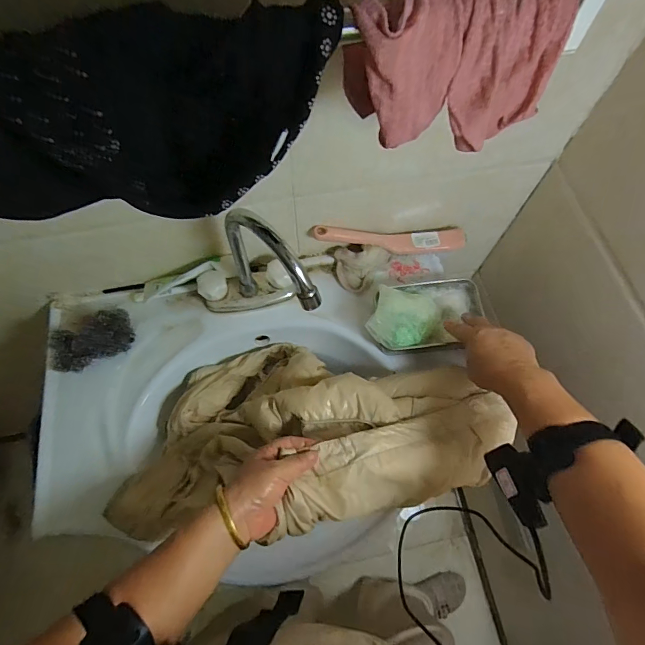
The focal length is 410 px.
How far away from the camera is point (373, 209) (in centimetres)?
60.3

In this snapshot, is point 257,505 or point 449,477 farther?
point 449,477

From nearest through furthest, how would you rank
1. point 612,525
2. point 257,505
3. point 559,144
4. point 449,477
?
point 612,525, point 257,505, point 449,477, point 559,144

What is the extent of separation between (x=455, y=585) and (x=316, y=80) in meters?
1.221

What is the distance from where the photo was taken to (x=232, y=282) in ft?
2.007

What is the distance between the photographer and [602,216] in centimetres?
49.0

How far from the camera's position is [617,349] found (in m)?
0.501

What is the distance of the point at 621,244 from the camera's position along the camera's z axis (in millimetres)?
472

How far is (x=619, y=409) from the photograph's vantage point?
52.1cm

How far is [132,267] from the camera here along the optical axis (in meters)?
0.608

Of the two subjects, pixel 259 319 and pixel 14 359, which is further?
pixel 14 359

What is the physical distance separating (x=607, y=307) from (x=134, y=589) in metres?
0.570

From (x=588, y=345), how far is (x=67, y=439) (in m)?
0.698

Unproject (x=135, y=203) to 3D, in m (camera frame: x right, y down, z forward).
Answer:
(-0.132, -0.084, 0.293)

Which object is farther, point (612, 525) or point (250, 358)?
point (250, 358)

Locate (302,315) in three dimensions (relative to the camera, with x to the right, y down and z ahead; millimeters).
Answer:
(-31, -11, 633)

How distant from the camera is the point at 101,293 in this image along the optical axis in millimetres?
634

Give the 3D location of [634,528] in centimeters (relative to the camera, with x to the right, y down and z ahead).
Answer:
(20.4, 13.5, 27.1)

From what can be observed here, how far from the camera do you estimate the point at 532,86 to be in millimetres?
298

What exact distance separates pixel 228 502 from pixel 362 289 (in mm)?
358

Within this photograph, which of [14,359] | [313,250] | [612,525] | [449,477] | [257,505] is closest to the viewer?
[612,525]

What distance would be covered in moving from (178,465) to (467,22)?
51.5cm

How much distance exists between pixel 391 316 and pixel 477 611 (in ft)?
3.267
